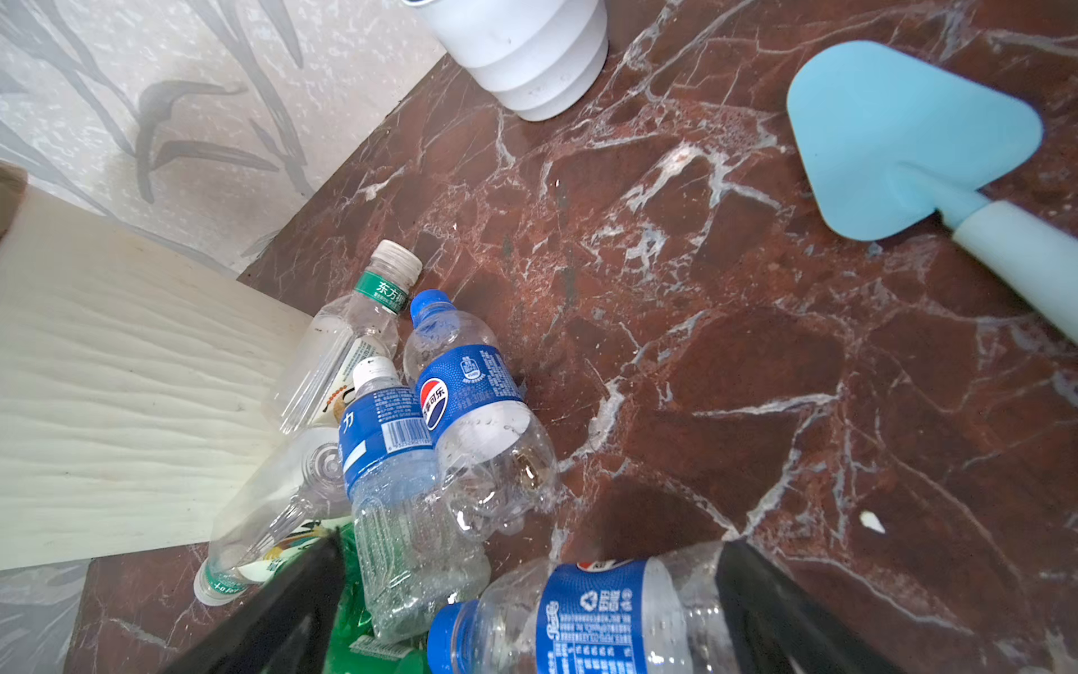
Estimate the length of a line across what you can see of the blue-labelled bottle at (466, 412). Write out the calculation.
True span ≈ 5.3 cm
Edges: (426, 425), (520, 396)
Span in the image = √((520 - 426)² + (425 - 396)²) = 98 px
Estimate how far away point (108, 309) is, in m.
0.237
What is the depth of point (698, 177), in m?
0.227
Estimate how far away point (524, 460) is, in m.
0.182
